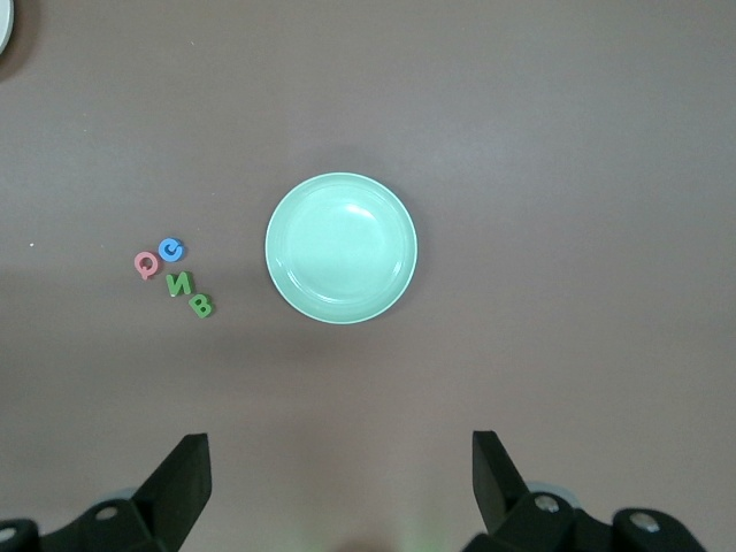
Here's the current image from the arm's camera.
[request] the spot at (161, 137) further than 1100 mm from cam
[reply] no
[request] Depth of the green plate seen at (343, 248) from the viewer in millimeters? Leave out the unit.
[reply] 601
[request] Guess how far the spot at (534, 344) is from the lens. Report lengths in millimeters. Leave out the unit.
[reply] 620
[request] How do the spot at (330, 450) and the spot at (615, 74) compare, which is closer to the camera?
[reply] spot at (615, 74)
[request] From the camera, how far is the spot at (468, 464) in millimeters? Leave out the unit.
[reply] 650
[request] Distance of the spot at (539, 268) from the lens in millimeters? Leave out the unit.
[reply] 604
